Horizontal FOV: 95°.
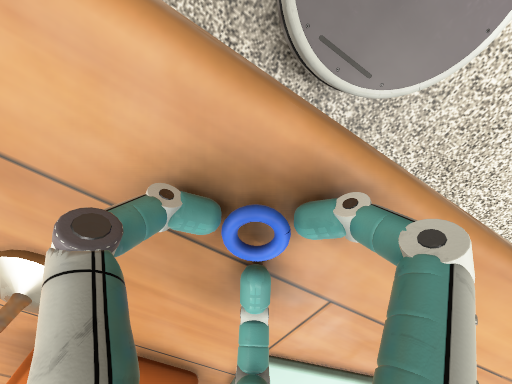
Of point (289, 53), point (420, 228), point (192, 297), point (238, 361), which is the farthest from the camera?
point (289, 53)

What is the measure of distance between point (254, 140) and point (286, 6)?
1.835 feet

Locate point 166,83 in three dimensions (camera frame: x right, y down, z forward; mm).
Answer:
(-31, -37, 80)

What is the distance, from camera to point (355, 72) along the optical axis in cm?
55.3

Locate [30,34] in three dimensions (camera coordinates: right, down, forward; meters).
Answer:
(-0.071, -0.050, 0.074)

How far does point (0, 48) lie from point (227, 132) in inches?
3.04

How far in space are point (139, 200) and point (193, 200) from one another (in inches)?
0.77

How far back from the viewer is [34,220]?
0.371 feet

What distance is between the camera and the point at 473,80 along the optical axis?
76.9 cm

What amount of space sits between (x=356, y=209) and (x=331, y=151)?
0.99 inches

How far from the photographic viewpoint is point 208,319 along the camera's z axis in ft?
0.501

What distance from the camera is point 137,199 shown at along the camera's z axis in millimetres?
78

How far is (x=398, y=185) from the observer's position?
0.331 feet

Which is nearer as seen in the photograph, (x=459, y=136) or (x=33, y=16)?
(x=33, y=16)

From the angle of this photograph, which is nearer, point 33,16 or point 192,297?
point 33,16

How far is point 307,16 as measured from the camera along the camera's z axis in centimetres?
50.0

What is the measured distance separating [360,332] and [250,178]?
136 millimetres

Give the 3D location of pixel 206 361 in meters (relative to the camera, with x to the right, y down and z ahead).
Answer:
(-0.039, 0.133, 0.183)

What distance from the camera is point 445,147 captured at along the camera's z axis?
0.888 meters

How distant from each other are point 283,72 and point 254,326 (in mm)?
809

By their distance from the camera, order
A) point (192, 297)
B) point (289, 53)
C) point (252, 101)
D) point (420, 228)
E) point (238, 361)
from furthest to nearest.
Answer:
point (289, 53) → point (192, 297) → point (238, 361) → point (252, 101) → point (420, 228)

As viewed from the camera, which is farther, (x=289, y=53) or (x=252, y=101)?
(x=289, y=53)

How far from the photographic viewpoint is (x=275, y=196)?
4.03 inches
